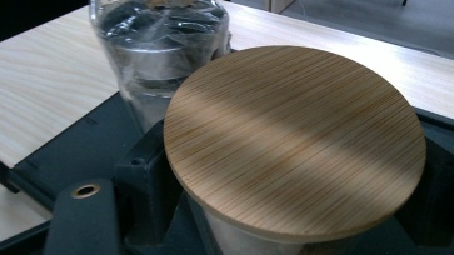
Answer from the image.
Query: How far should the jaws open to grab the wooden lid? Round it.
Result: about 0.05 meters
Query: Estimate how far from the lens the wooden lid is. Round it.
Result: about 0.06 meters
